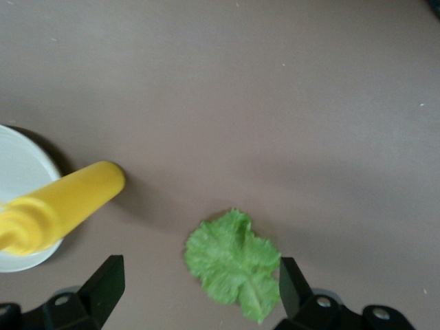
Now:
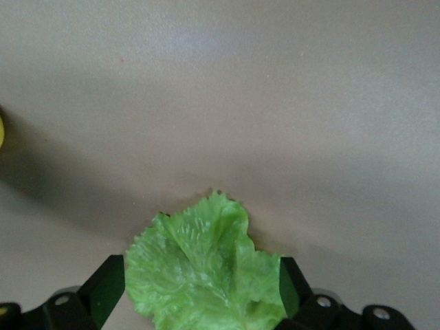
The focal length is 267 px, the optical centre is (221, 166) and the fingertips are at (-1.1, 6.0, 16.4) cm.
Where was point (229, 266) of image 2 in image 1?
[241, 246]
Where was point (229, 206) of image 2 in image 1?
[241, 216]
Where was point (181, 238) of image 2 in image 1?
[216, 233]
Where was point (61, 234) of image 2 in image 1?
[150, 233]
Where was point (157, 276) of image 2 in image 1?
[203, 254]
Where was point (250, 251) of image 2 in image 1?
[252, 237]
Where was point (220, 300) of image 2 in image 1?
[237, 266]
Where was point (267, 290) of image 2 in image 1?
[261, 257]
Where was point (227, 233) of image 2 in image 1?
[239, 229]
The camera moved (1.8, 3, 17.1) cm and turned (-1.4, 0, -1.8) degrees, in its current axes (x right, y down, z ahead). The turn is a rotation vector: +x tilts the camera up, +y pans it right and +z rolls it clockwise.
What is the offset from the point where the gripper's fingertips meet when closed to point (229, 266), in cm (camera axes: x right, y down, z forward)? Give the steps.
Match in image 1: (241, 246)
Lens distortion: small
With the camera's turn undone = (241, 246) rotated by (1.4, 0, 1.8) degrees = (238, 240)
Parallax in y = 240 − 266 = -26 px
Pixels from centre = 240 − 166 = 74 px
Depth = (focal length × move down − pixels from centre × move ahead) / parallax = (267 × 3 − 74 × 17.1) / (-26) = (801 − 1265.4) / (-26) = -464.4 / (-26) = 17.9 cm
Right of the camera = (x − centre x) × depth / focal length = (229 − 221) × 17.9 / 267 = 0.5 cm
Down from the camera = (y − centre y) × depth / focal length = (266 − 166) × 17.9 / 267 = 6.7 cm
From the fingertips = (right, down, depth) − fingertips = (0.5, 6.7, 17.9) − (-1.1, 6.0, 16.4) = (1.6, 0.7, 1.5) cm
Is that point where the fingertips would close? no
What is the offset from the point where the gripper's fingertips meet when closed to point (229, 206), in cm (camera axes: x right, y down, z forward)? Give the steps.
Match in image 1: (241, 216)
Lens distortion: small
With the camera's turn undone = (241, 216) rotated by (1.4, 0, 1.8) degrees = (239, 210)
Parallax in x = 239 − 229 = 10 px
Pixels from centre = 239 − 221 = 18 px
Depth = (focal length × move right − pixels from centre × move ahead) / parallax = (267 × 1.8 − 18 × 17.1) / 10 = (480.6 − 307.8) / 10 = 172.8 / 10 = 17.3 cm
Right of the camera = (x − centre x) × depth / focal length = (229 − 221) × 17.3 / 267 = 0.5 cm
Down from the camera = (y − centre y) × depth / focal length = (206 − 166) × 17.3 / 267 = 2.6 cm
From the fingertips = (right, down, depth) − fingertips = (0.5, 2.6, 17.3) − (-1.1, 6.0, 16.4) = (1.6, -3.4, 0.9) cm
Is that point where the fingertips would close? no
